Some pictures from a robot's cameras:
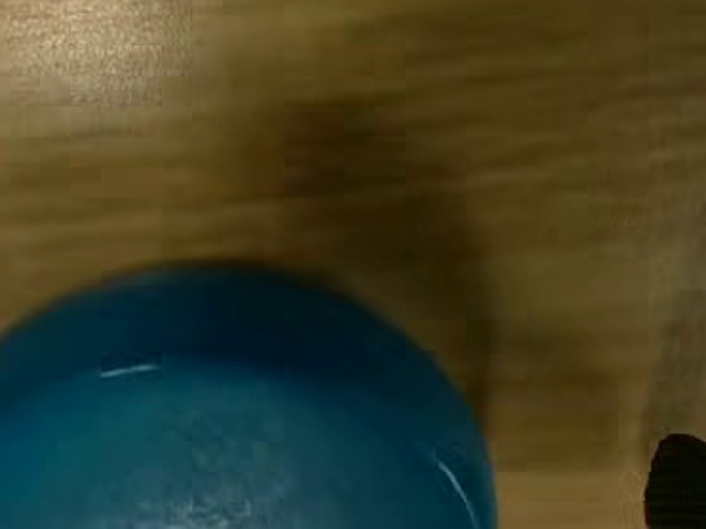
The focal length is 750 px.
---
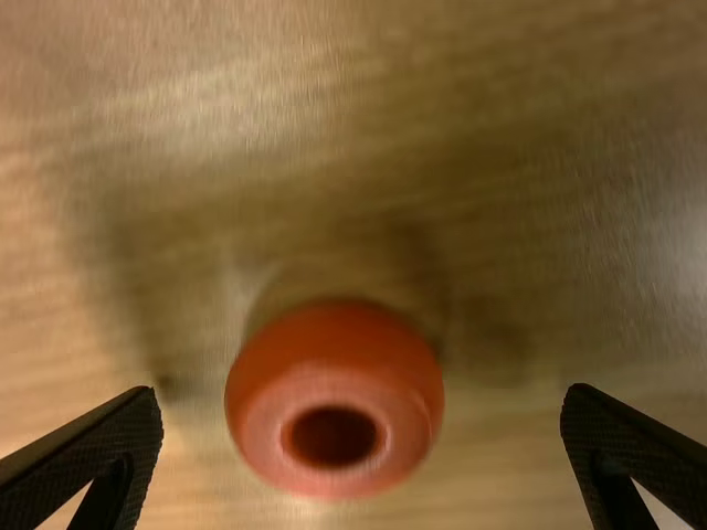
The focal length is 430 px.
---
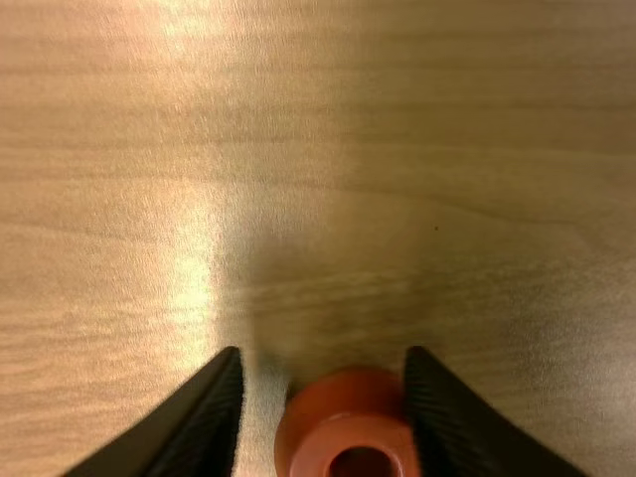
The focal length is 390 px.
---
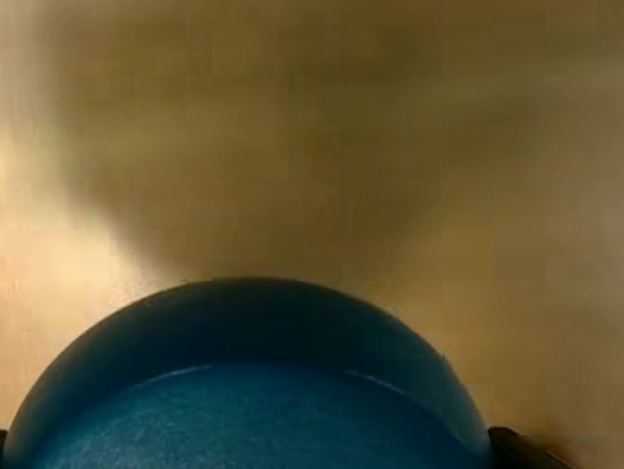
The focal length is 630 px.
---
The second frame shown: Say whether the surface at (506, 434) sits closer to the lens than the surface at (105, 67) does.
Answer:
no
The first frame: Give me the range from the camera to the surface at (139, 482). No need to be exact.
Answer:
7 centimetres
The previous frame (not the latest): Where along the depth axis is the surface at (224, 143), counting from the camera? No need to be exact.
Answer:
10 centimetres
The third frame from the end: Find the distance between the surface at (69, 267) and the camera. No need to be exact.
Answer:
8 centimetres
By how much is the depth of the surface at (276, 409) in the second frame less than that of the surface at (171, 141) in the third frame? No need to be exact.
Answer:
2 centimetres
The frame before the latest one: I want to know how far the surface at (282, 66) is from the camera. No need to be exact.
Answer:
9 centimetres
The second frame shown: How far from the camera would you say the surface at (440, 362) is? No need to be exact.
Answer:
10 centimetres
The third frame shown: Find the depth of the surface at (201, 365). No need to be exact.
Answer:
11 centimetres
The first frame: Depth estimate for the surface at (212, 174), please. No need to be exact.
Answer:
8 centimetres
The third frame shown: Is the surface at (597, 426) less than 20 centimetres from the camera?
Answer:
yes
